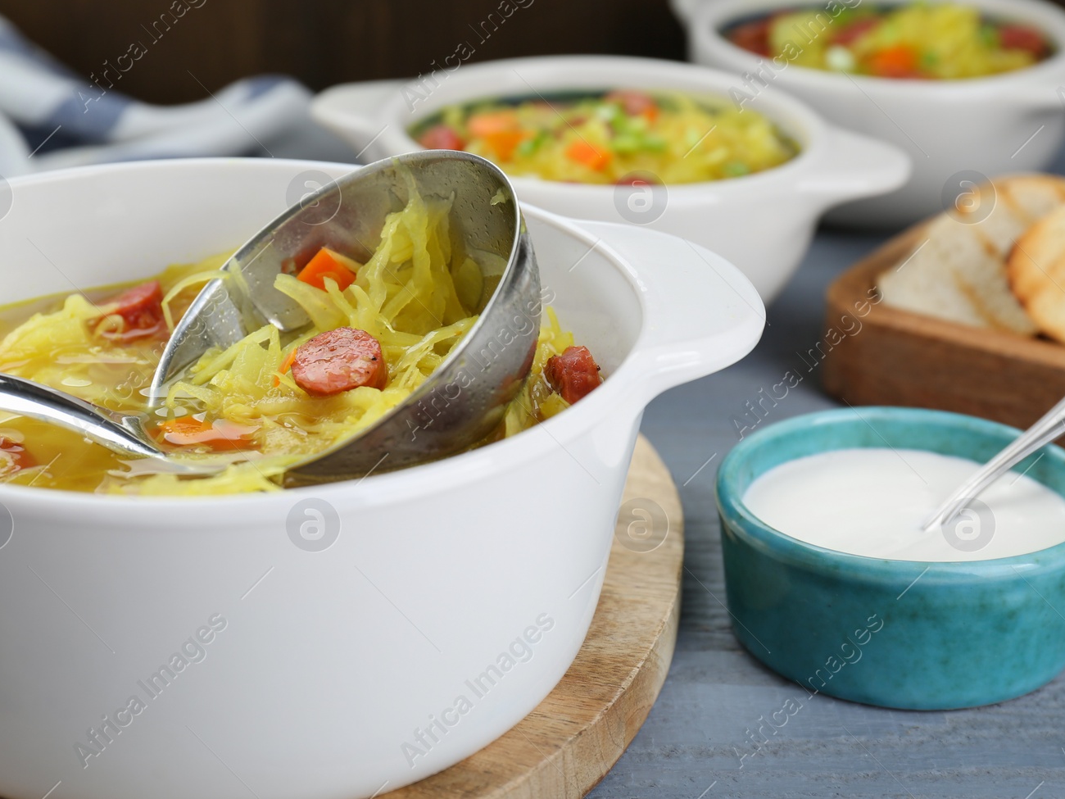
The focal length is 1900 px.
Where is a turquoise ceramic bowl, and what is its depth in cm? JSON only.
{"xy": [907, 600], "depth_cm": 43.8}
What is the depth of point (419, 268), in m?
0.471
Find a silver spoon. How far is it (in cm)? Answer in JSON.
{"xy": [357, 237], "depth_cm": 48.4}
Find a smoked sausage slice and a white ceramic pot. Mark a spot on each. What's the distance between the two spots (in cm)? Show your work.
Smoked sausage slice: at (339, 363), depth: about 44.4 cm
White ceramic pot: at (691, 208), depth: about 58.6 cm
Gap in the image plane: about 10.9 cm
Depth gap = 58.6 - 44.4 = 14.2 cm
Straight-line distance = sqrt(gap in the image plane^2 + depth gap^2) = sqrt(10.9^2 + 14.2^2) = 17.9 cm
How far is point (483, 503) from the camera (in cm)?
37.6
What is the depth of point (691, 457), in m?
0.578
